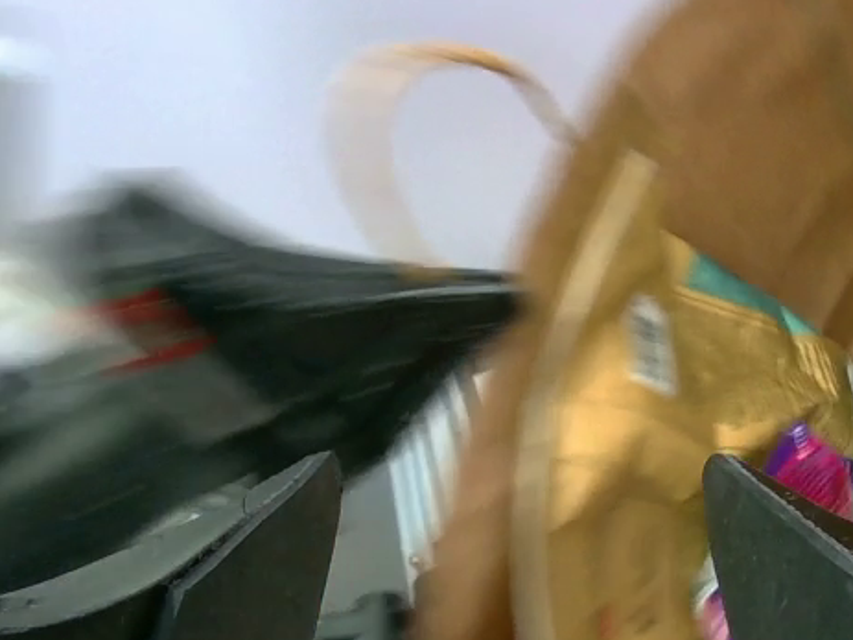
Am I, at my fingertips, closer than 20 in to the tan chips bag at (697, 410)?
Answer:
yes
